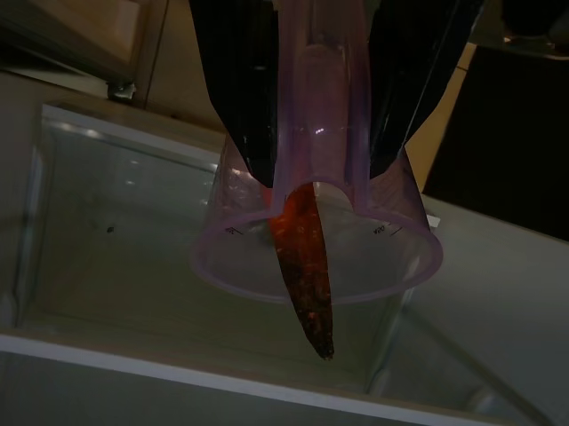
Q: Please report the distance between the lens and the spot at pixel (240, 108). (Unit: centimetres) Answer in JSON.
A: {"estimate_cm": 7.4}
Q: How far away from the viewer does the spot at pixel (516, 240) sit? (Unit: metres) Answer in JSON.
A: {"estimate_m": 0.325}
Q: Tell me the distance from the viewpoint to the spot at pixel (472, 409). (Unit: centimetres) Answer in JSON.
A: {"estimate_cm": 31.6}
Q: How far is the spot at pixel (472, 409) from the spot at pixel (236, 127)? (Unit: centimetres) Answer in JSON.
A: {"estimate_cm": 35.4}
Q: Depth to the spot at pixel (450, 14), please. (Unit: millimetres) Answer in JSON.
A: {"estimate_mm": 63}
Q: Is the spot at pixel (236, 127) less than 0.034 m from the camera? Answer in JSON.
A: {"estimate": false}
